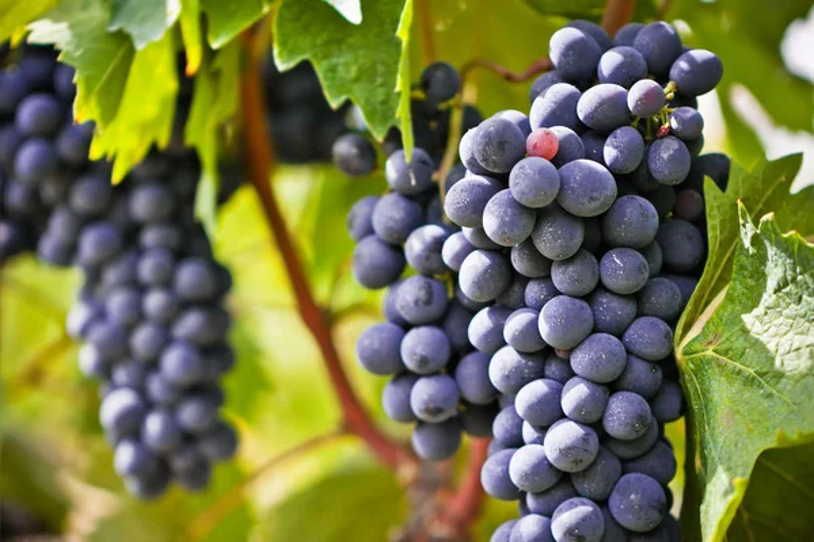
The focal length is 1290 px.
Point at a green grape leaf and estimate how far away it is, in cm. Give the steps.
Position in the image: (210, 125)
Endpoints: (208, 232), (221, 49)
Size in the image = √((221 - 208)² + (232 - 49)²) = 183 px
Physical size ≈ 6.6 cm
Depth = focal length × physical size / size in the image = 1290 × 6.6 / 183 = 46.5 cm
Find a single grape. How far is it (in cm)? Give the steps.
Position in the image: (586, 189)
Endpoints: (560, 178), (613, 199)
Size in the image = √((613 - 560)² + (199 - 178)²) = 57 px
Physical size ≈ 1.6 cm
Depth = focal length × physical size / size in the image = 1290 × 1.6 / 57 = 36.2 cm
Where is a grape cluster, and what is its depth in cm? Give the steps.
Position in the image: (422, 302)
Endpoints: (425, 72), (438, 460)
Size in the image = √((438 - 425)² + (460 - 72)²) = 388 px
Physical size ≈ 12.0 cm
Depth = focal length × physical size / size in the image = 1290 × 12.0 / 388 = 39.9 cm
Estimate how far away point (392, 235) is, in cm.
40.3
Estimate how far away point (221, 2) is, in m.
0.42
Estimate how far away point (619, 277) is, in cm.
36.1
